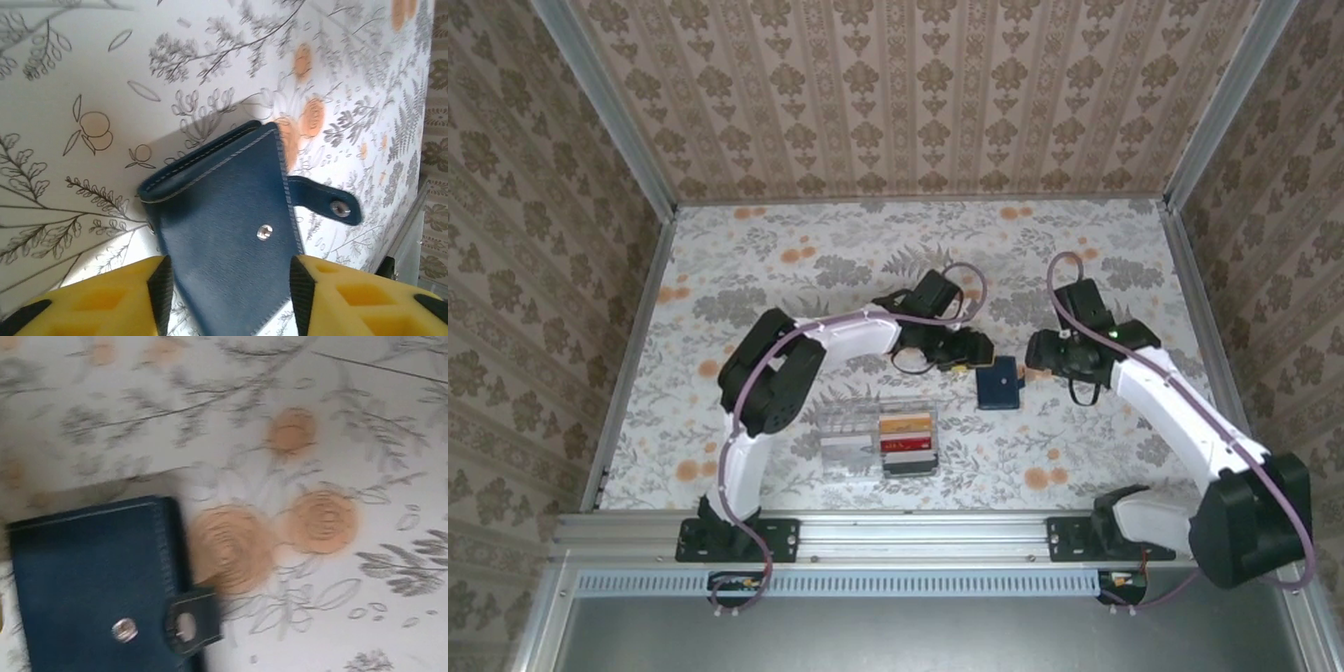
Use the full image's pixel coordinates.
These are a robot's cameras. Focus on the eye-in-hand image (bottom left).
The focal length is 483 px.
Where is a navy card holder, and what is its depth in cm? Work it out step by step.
Location: (106, 612)
Opposite edges: (28, 653), (220, 616)
Span in pixels = √((220 − 28)² + (653 − 616)²) = 196 px
Actual span ≈ 8.6 cm
Distance from the camera = focal length × actual span ÷ span in pixels = 483 × 8.6 ÷ 196 = 21.2 cm
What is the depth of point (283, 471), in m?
0.20
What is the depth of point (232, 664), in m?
0.21
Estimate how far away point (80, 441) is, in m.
0.21
